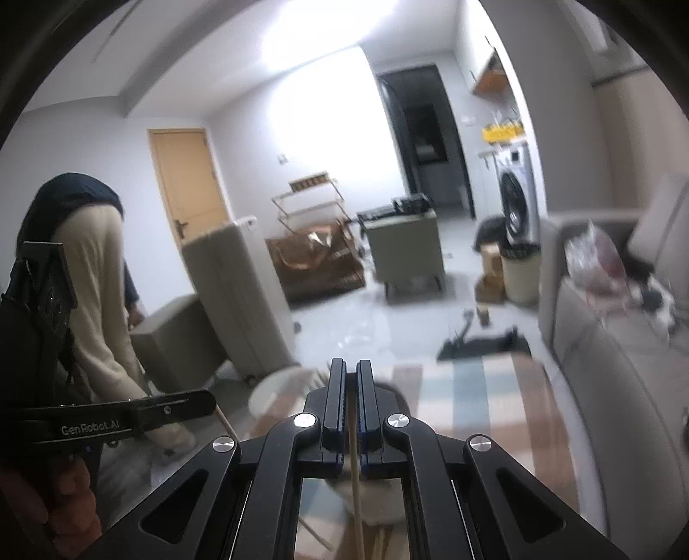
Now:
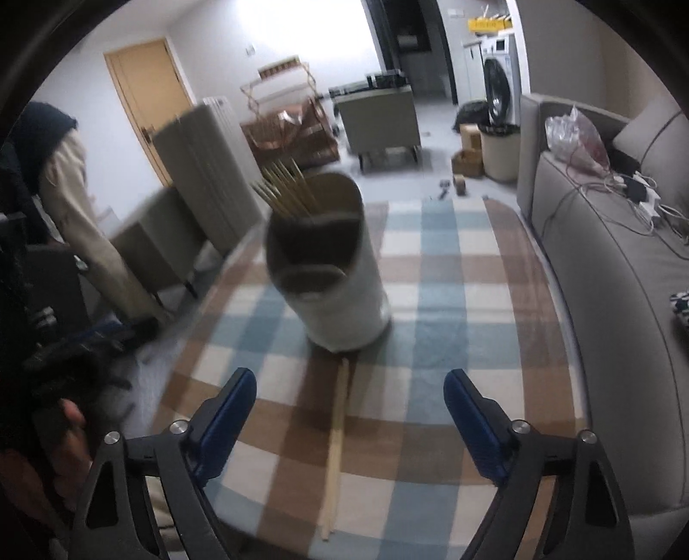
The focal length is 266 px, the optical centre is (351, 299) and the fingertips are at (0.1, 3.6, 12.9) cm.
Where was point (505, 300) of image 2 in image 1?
[529, 466]
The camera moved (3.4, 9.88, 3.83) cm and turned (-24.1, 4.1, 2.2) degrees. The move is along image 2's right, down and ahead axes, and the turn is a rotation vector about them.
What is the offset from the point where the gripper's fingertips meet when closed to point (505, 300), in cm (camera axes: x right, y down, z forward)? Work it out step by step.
Match in image 1: (529, 466)
Lens distortion: too large to triangulate
Estimated depth: about 30.4 cm
Right of the camera: about 20.0 cm
Down from the camera: about 0.2 cm
Offset = (right, down, depth) - fingertips = (20.0, 0.2, 30.4) - (0.1, 3.6, 12.9) = (19.9, -3.4, 17.5) cm
Between the fingers? no
